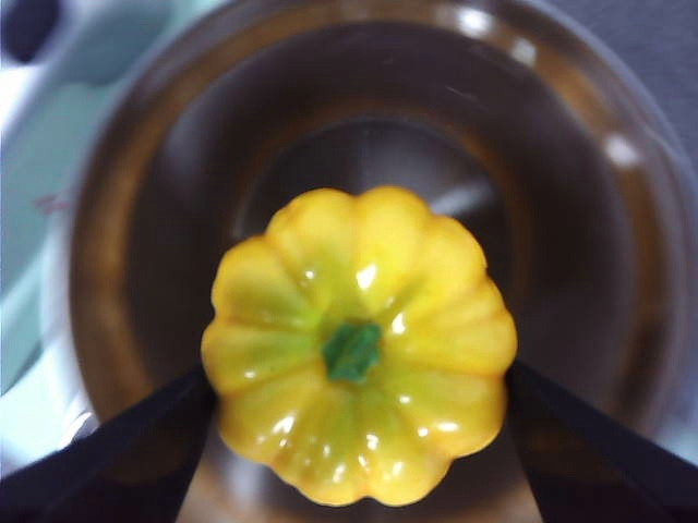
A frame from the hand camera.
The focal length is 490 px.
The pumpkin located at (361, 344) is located 1.2 in from the end effector's fingertips.
